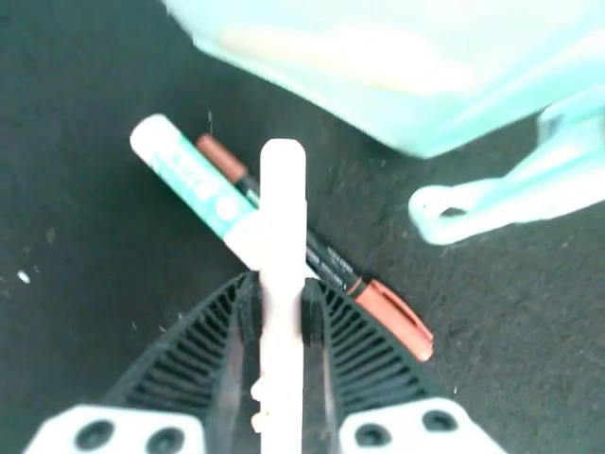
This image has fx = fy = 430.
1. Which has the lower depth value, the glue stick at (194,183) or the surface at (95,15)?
It looks like the glue stick at (194,183) is nearer.
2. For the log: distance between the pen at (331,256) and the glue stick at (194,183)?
About 7.4 centimeters.
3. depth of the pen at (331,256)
The pen at (331,256) sits about 20.9 centimeters away.
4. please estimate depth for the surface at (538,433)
Roughly 20.4 centimeters from the viewpoint.
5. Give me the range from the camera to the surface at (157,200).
21.8 centimeters or so.
